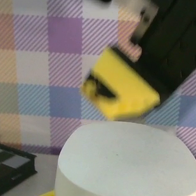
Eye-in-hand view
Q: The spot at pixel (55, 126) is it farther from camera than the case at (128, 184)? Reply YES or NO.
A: YES
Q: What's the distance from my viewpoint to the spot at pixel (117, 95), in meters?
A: about 0.162 meters
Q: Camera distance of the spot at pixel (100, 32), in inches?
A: about 25.0 inches
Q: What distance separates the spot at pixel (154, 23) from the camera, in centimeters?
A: about 19.9 centimeters
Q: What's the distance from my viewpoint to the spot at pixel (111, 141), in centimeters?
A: about 7.1 centimeters
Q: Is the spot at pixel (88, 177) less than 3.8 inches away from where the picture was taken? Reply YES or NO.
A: YES
